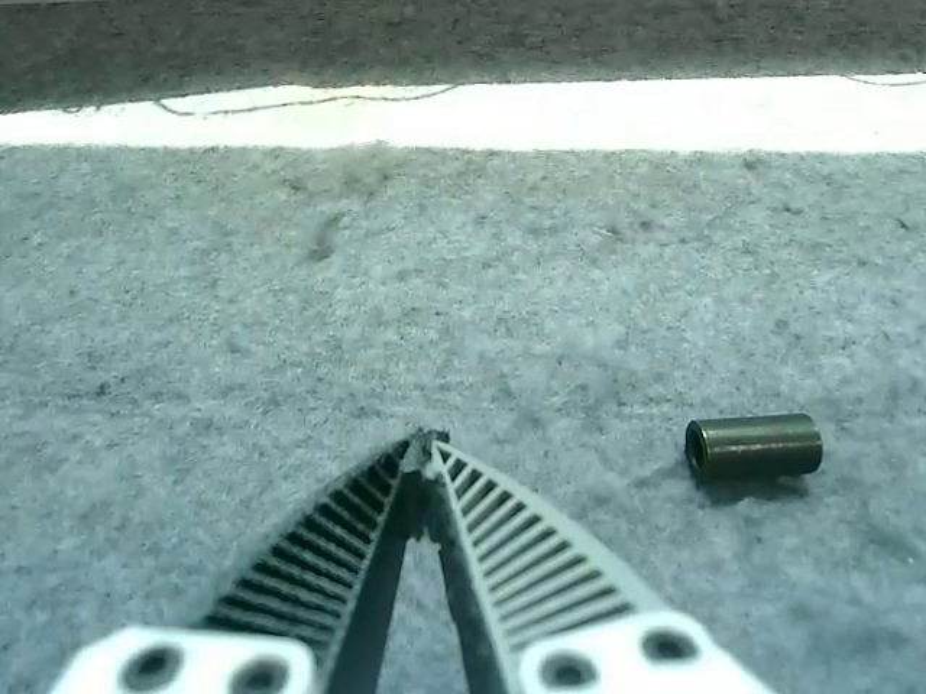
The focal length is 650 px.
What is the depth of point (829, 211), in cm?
26.8
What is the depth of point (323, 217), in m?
0.282
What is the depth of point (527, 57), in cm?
35.1
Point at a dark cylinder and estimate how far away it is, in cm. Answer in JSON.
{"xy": [779, 444], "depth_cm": 19.2}
